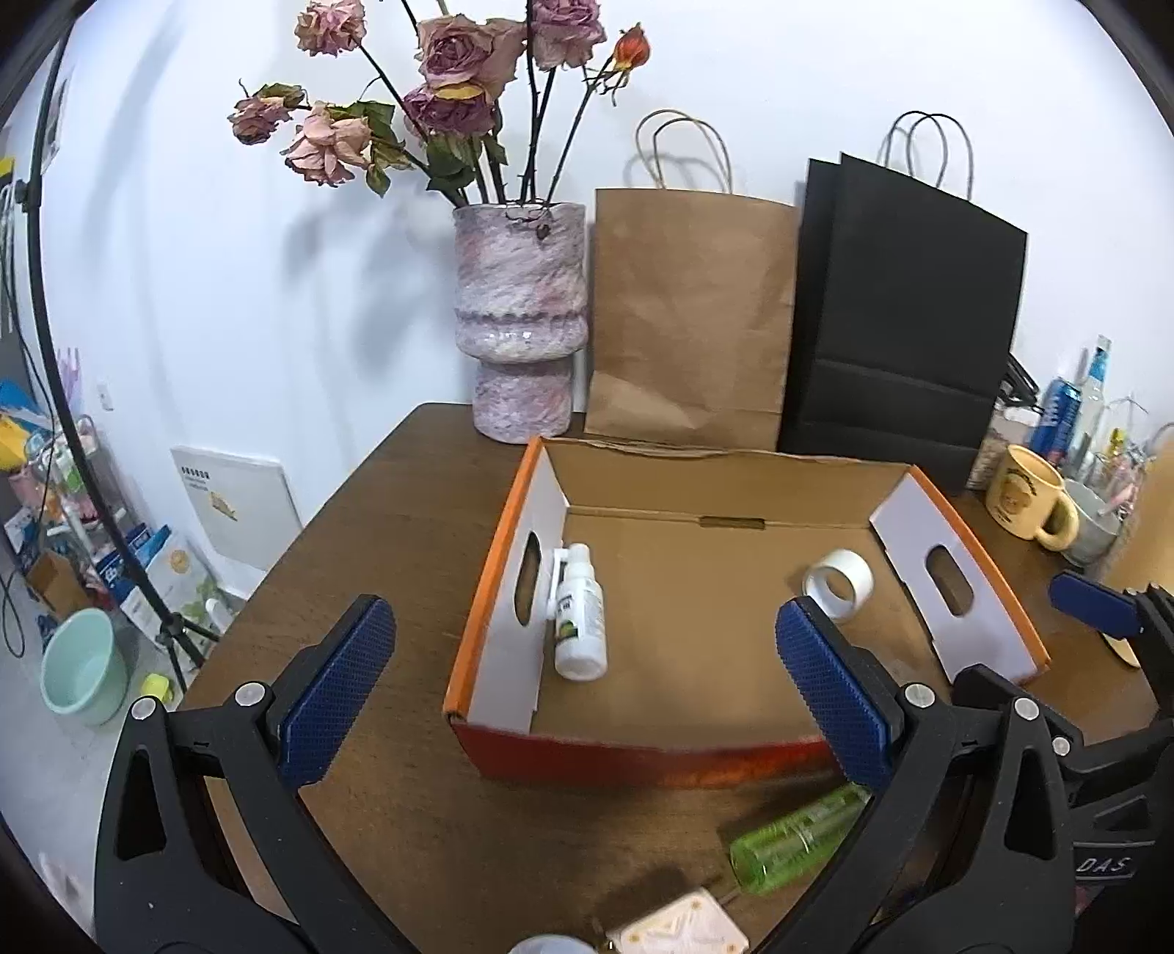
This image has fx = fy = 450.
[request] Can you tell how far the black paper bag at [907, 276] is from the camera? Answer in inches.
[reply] 12.3 inches
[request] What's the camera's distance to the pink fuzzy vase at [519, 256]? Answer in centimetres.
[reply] 34.9 centimetres
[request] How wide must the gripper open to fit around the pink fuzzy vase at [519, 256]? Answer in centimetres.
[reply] 12.2 centimetres
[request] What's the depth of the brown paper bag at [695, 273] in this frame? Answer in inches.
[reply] 15.6 inches
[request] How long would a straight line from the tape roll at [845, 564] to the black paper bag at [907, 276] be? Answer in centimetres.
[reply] 27.9 centimetres
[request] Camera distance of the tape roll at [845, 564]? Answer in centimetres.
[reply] 25.3 centimetres
